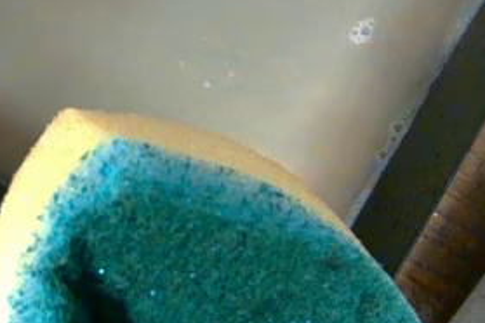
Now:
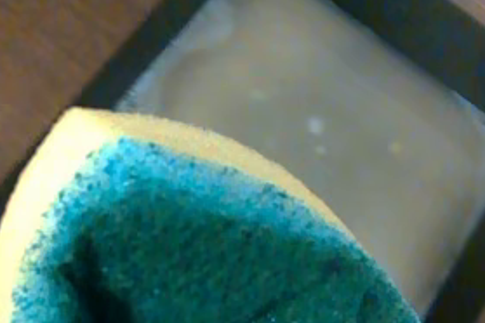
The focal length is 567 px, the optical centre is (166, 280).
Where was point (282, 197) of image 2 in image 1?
moved
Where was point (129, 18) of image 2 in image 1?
out of view
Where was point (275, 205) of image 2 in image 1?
moved
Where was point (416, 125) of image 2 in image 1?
out of view
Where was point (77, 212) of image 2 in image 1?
moved
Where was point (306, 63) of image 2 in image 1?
out of view
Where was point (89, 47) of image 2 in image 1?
out of view
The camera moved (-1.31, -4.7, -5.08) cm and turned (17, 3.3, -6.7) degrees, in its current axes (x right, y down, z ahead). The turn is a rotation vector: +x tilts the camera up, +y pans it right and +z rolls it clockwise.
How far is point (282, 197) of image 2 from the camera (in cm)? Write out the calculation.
Same point in image 1: it moved, so can't triangulate
Depth by eye ≈ 6.8 cm
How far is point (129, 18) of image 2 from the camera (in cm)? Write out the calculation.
Same point in image 1: out of view, so can't triangulate
Depth by eye ≈ 28.7 cm
